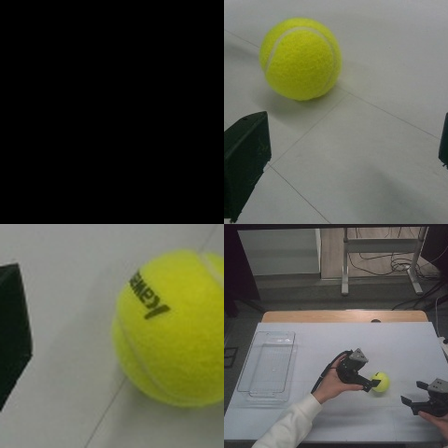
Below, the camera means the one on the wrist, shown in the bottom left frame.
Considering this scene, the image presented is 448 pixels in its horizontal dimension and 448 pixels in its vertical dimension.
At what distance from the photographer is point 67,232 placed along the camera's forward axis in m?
0.238

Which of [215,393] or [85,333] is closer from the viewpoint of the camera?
[215,393]

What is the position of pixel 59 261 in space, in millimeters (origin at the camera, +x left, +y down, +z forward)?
(28, -42, 228)

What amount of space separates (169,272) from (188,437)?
3.12 inches

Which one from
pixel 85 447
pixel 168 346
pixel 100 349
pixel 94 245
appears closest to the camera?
pixel 168 346

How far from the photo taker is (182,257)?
15.5 cm

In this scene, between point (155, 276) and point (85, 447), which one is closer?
point (155, 276)

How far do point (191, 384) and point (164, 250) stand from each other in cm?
11.2

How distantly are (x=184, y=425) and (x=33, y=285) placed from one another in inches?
4.21

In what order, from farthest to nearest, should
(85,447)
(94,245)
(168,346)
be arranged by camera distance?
(94,245) → (85,447) → (168,346)

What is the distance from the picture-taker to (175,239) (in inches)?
9.46

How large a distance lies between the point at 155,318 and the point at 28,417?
7.8cm

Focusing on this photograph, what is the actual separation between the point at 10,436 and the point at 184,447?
0.250 ft

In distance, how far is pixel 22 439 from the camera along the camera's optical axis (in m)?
0.181

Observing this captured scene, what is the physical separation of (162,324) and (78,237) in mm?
114

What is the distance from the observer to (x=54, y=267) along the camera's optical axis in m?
0.226

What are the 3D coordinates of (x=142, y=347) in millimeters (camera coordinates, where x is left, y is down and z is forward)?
(-12, 4, 150)

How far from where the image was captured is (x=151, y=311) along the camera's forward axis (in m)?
0.146

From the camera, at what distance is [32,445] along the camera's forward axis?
0.180m

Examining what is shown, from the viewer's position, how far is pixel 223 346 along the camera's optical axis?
0.462 ft

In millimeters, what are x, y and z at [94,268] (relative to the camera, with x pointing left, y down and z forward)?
(9, -38, 227)

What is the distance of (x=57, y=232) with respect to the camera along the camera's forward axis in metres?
0.238
